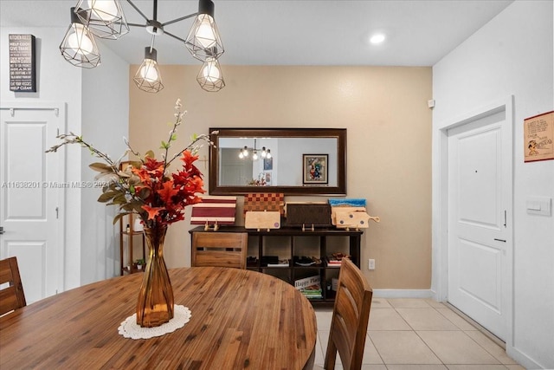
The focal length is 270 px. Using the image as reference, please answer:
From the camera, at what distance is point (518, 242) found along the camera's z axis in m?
2.03

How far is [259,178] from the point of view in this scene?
125 inches

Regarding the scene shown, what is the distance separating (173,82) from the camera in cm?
320

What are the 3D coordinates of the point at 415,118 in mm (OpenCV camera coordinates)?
(1657, -800, 3193)

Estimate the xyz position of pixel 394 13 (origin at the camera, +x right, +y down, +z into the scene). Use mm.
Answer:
(990, -1447, 2246)

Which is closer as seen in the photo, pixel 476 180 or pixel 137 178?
pixel 137 178

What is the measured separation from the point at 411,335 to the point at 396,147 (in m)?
1.98

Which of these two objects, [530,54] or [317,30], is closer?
[530,54]

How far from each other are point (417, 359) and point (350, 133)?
2.28 meters

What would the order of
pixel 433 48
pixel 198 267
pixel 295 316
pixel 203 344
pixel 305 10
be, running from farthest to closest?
pixel 433 48 > pixel 305 10 > pixel 198 267 > pixel 295 316 > pixel 203 344

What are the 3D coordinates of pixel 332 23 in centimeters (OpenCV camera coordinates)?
(50, -145, 240)

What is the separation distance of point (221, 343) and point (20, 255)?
2.77 metres

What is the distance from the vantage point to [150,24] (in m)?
1.35

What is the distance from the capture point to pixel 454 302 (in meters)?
2.92

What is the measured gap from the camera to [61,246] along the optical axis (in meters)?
2.53

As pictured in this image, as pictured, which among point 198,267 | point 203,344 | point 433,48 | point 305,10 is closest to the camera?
point 203,344

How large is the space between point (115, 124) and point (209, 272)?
2299 mm

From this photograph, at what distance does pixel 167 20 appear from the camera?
7.89 ft

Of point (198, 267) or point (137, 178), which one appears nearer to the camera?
point (137, 178)

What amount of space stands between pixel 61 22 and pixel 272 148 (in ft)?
7.60

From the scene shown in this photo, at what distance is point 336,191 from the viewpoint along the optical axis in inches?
125

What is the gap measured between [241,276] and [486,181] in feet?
7.86

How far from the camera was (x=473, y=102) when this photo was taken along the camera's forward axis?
2.52 meters
